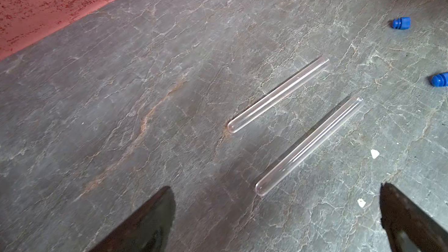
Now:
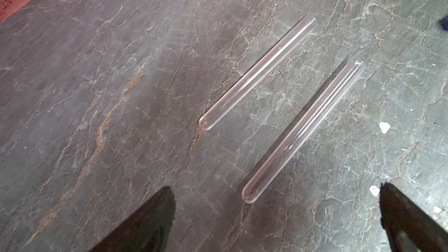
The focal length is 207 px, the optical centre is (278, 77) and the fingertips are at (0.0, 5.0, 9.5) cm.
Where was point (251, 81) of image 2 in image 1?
[272, 100]
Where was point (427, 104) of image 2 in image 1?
[411, 141]
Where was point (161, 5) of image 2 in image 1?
[207, 28]
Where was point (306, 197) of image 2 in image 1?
[306, 199]
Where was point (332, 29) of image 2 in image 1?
[341, 70]
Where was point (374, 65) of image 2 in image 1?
[372, 104]
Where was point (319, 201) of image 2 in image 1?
[316, 204]
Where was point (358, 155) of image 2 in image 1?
[351, 172]
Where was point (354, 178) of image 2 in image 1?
[346, 190]
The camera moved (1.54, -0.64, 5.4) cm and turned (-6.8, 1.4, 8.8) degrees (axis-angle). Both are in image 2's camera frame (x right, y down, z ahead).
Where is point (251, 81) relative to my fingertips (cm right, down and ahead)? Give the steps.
Match in image 1: (272, 100)
Lens distortion: small
Corrected for the turn = (272, 100) rotated by (6.8, -1.4, -8.8) degrees = (269, 76)
Parallax in x = 269 − 251 = 18 px
Pixels from centre = 269 − 278 = -9 px
Depth = (focal length × move right − pixels from centre × move ahead) ÷ parallax = (207 × 1.54 − (-9) × 5.4) ÷ 18 = (318.78 − (-48.6)) ÷ 18 = 367.38 ÷ 18 = 20.4 cm
Right of the camera = (x − centre x) × depth ÷ focal length = (251 − 278) × 20.4 ÷ 207 = -2.7 cm
Down from the camera = (y − centre y) × depth ÷ focal length = (81 − 77) × 20.4 ÷ 207 = 0.4 cm
Offset = (right, down, depth) − fingertips = (-2.7, 0.4, 20.4) − (0.0, 5.0, 9.5) = (-2.7, -4.6, 10.9) cm
If I closed now, would that point be between the fingertips? no
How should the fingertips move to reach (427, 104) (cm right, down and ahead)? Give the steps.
Match in image 1: (411, 141)
Lens distortion: small
Corrected for the turn = (411, 141) rotated by (6.8, -1.4, -8.8) degrees = (407, 95)
Parallax in x = 407 − 427 = -20 px
Pixels from centre = 407 − 278 = 129 px
Depth = (focal length × move right − pixels from centre × move ahead) ÷ parallax = (207 × 1.54 − 129 × 5.4) ÷ (-20) = (318.78 − 696.6) ÷ (-20) = -377.82 ÷ (-20) = 18.9 cm
Right of the camera ≈ 13.7 cm
Down from the camera ≈ 2.3 cm
Offset = (right, down, depth) − fingertips = (13.7, 2.3, 18.9) − (0.0, 5.0, 9.5) = (13.7, -2.7, 9.4) cm
If I closed now, would that point be between the fingertips? no
